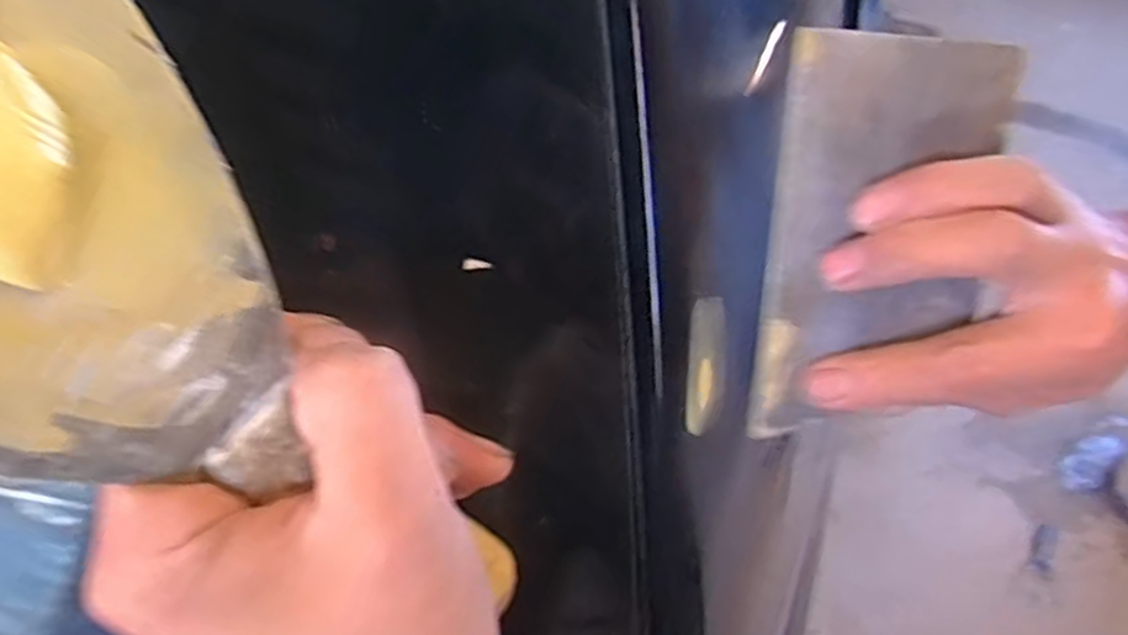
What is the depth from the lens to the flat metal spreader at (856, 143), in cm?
26.8
